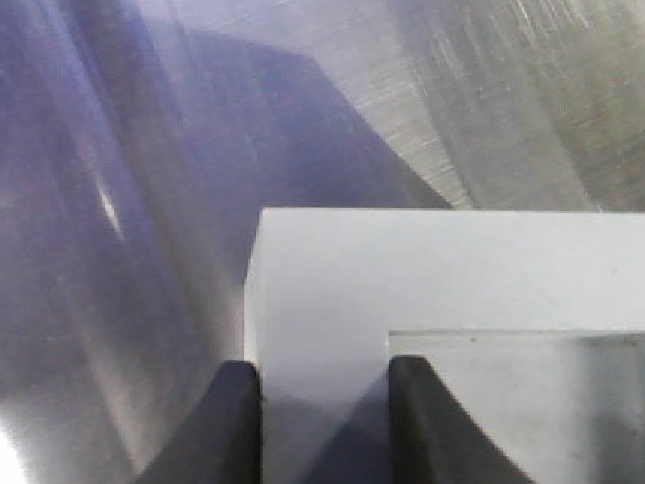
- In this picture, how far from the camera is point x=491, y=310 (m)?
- Looks like 0.126 metres.
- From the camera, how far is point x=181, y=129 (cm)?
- Maybe 21.1 centimetres.
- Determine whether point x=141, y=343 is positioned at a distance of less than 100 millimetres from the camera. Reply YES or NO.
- NO
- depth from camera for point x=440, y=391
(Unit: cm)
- 10.7 centimetres from the camera.
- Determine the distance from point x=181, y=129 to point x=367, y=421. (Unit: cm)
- Estimated: 12.0 centimetres.
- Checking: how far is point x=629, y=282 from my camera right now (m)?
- Somewhere near 0.130 metres.
